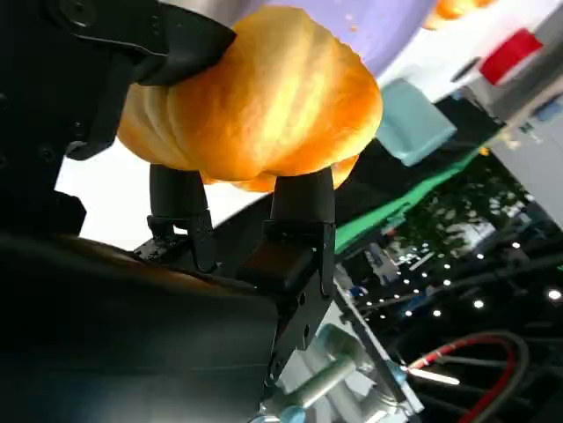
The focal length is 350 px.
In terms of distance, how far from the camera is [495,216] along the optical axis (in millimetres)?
3389

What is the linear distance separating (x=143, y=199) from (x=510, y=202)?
3764 millimetres

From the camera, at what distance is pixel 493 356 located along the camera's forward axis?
418.9 centimetres

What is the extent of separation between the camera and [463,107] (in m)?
1.022

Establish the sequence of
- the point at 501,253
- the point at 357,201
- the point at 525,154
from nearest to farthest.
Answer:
the point at 357,201, the point at 525,154, the point at 501,253

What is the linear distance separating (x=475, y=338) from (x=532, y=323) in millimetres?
666

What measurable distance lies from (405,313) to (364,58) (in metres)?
5.248

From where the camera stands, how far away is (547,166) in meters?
1.969

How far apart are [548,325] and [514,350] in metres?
0.458

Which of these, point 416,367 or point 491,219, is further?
point 416,367

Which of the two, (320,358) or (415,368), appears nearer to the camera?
(320,358)

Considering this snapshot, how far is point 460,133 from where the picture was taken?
989 millimetres

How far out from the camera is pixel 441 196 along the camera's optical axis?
3604 millimetres

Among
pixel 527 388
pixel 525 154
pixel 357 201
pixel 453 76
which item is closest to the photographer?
pixel 453 76

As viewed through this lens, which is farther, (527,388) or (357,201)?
(527,388)

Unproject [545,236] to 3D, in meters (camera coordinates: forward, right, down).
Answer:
(4.006, 3.098, 0.255)

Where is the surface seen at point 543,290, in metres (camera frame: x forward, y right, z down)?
(4.022, 3.079, 0.891)

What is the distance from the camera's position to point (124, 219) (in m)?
0.332

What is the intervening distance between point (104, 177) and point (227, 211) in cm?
25.5

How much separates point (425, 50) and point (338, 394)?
1.583 m

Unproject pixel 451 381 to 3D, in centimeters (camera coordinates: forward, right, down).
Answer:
(423.7, 210.5, 206.5)

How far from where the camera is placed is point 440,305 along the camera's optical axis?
15.678 ft

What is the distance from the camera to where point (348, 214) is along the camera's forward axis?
78.6 cm
